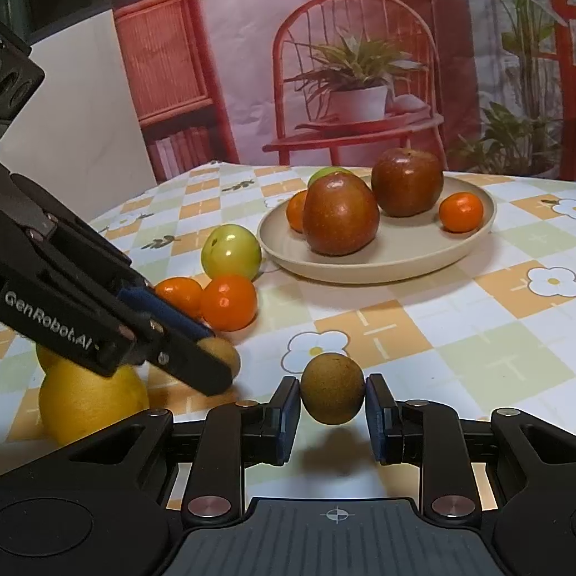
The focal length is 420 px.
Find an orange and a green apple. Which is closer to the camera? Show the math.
Orange: at (229, 303), depth ≈ 25.1 cm
Green apple: at (232, 251), depth ≈ 29.0 cm
Comparison: 25.1 < 29.0
Answer: orange
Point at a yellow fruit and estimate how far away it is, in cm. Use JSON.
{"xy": [80, 402], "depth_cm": 15.6}
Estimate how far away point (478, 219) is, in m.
0.313
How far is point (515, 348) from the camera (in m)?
0.206
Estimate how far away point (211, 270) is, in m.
0.294
